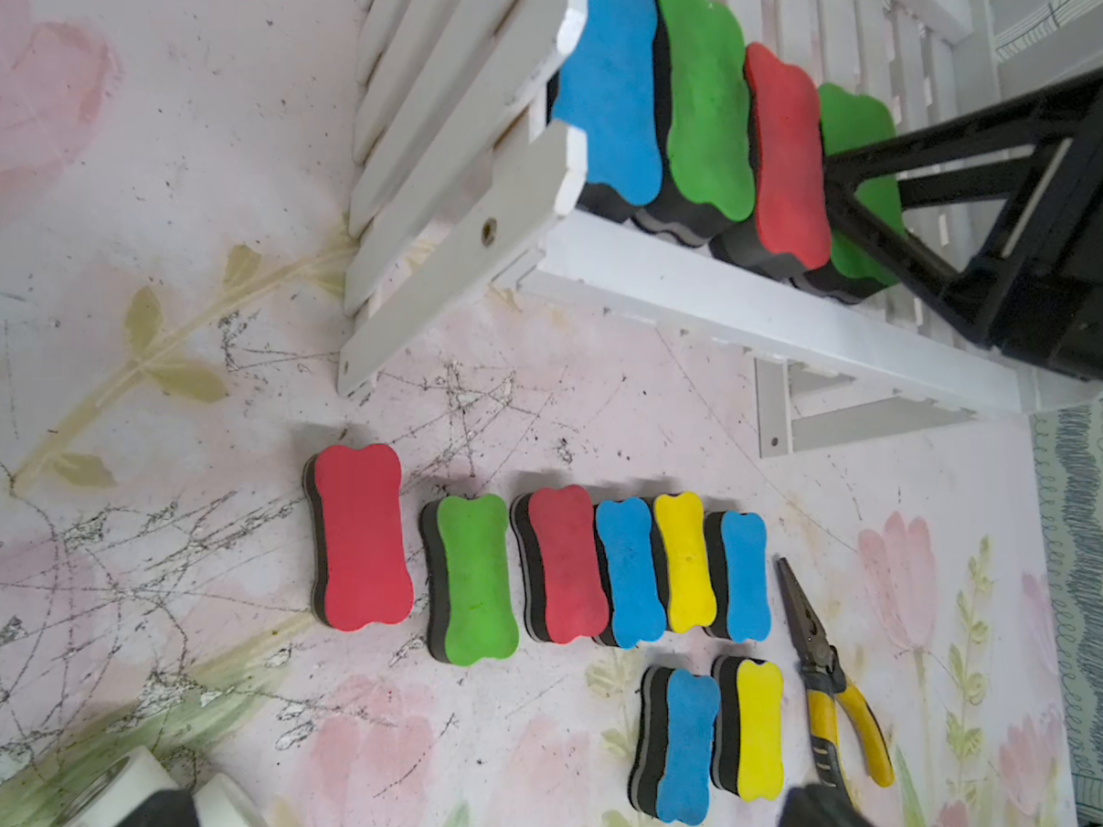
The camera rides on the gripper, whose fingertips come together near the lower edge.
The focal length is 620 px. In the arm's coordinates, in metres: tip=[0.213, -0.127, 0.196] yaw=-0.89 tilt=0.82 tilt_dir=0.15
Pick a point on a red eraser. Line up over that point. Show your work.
Red eraser: at (364, 593)
Spot straight below the gripper: (277, 696)
Error right in the picture: about 0.027 m
Error up in the picture: about 0.038 m
Picture right, in the arm's axes = (cos(yaw), sin(yaw)) = (cos(-0.89), sin(-0.89)) = (0.629, -0.777)
Picture up, in the arm's axes = (-sin(yaw), cos(yaw)) = (0.777, 0.629)
Move = error right * picture right + error up * picture up = 0.027 * (0.629, -0.777) + 0.038 * (0.777, 0.629) = (0.047, 0.003) m
Target = tip + move = (0.213, -0.127) + (0.047, 0.003) = (0.260, -0.124) m
Length of the move = sqrt(0.047^2 + 0.003^2) = 0.047 m
Lined up to begin with (within 0.02 m)? 0.047 >= 0.02, so no
